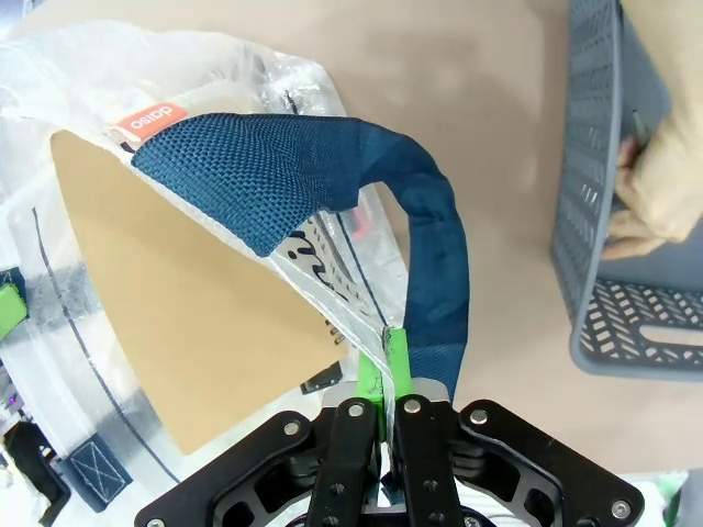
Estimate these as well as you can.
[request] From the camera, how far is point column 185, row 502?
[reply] about 75 mm
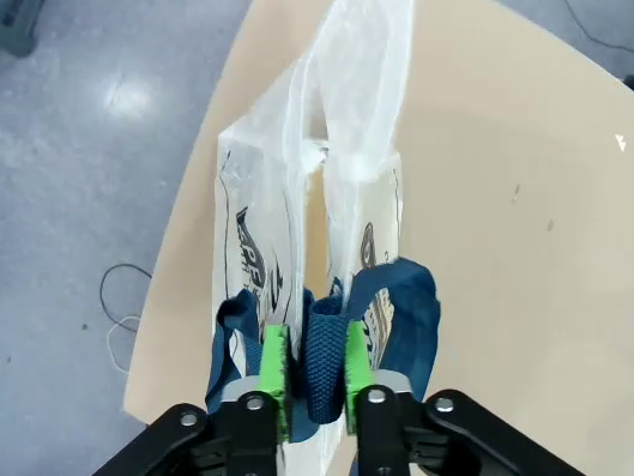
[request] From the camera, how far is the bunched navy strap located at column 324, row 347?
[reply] about 130 mm
